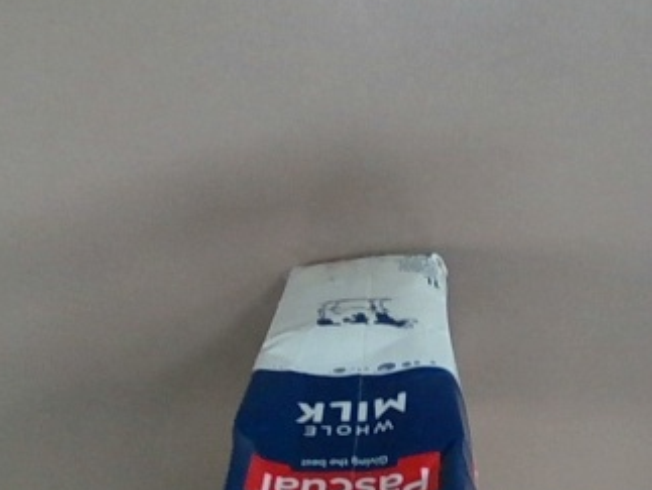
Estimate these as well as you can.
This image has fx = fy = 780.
distance camera the surface at (x=77, y=67)
Report lengths in centimetres.
approx. 35.8 cm
From the camera, how far is the surface at (x=604, y=402)? Report lengths in centimetres.
approx. 38.4 cm
distance camera the surface at (x=166, y=394)
Report lengths in centimetres.
approx. 39.4 cm
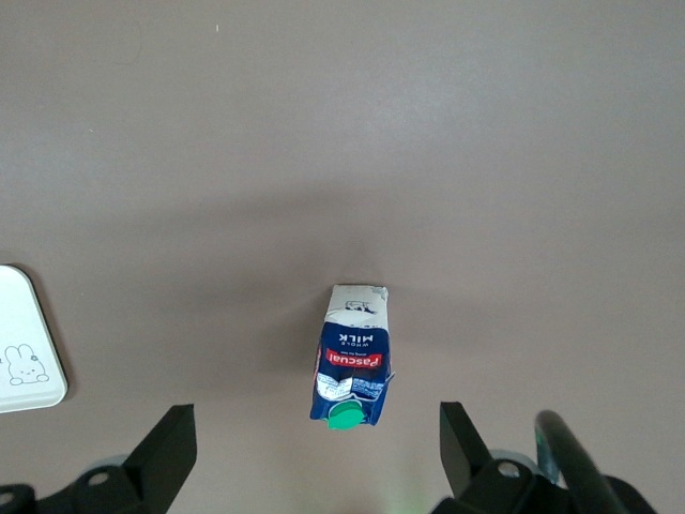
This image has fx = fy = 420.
distance camera the surface at (x=259, y=422)
Report lengths in centimetres.
approx. 62.5 cm
From the camera, how far is the surface at (x=404, y=373)? Report lengths in centimetres.
approx. 59.8 cm
distance camera the surface at (x=562, y=361)
Report lengths in centimetres.
approx. 58.7 cm
